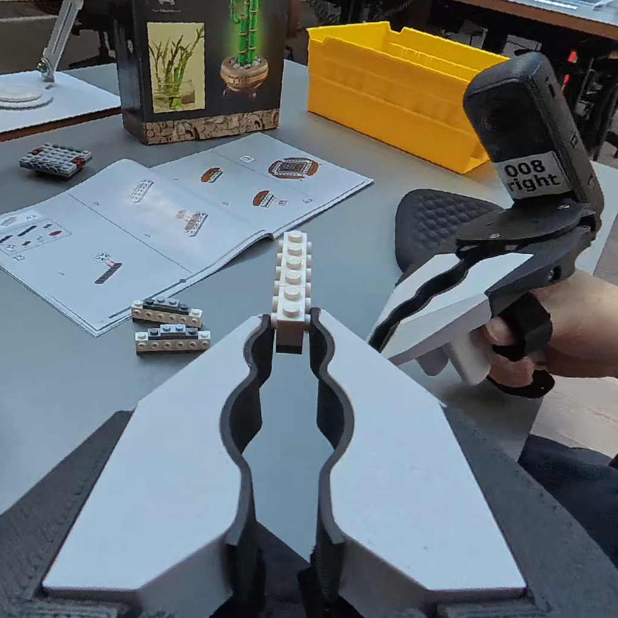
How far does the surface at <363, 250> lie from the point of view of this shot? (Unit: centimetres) about 46.7 cm
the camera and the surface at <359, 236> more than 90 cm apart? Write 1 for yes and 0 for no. 0
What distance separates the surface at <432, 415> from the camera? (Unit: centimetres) about 9.3 cm
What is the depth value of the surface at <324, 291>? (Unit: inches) about 16.0 in
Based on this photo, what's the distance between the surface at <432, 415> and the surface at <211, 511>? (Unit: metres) about 0.046 m
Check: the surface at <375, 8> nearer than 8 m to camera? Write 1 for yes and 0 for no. 1
